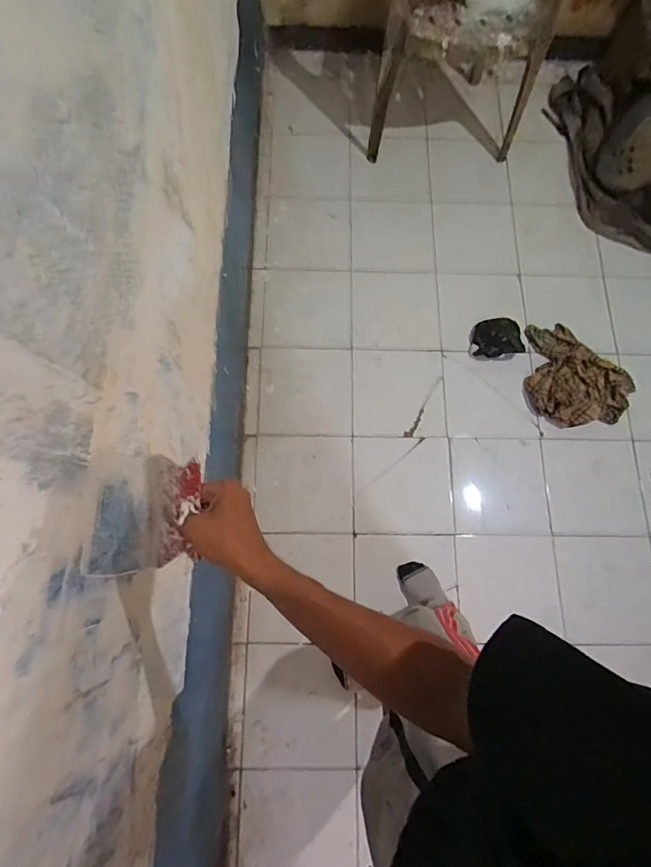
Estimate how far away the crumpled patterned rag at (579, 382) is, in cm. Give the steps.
Endpoints: (523, 385), (635, 385)
Real span ≈ 36.9 cm
Span in the image = 635 - 523 = 112 px
Focal length ≈ 450 px
Depth = focal length * real span / span in the image = 450 * 36.9 / 112 = 148.3 cm
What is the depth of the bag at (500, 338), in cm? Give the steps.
Endpoints: (469, 346), (525, 346)
Real span ≈ 18.9 cm
Span in the image = 525 - 469 = 56 px
Depth = focal length * real span / span in the image = 450 * 18.9 / 56 = 151.9 cm
